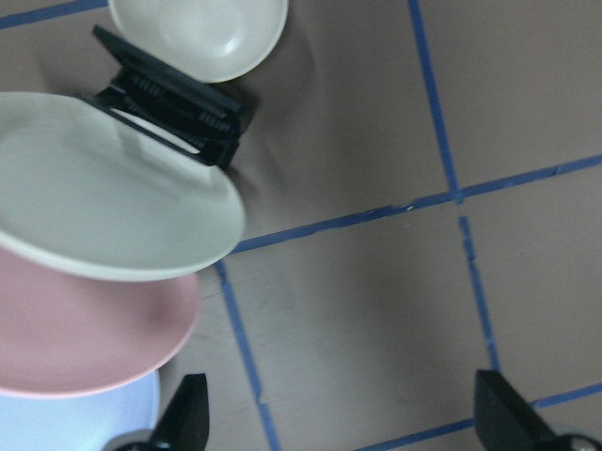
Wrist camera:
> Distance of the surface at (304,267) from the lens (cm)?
Around 42.2 centimeters.
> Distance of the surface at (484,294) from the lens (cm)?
Around 43.9 centimeters.
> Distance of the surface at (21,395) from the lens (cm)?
Around 23.4 centimeters.
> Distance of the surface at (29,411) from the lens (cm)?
Around 39.9 centimeters.
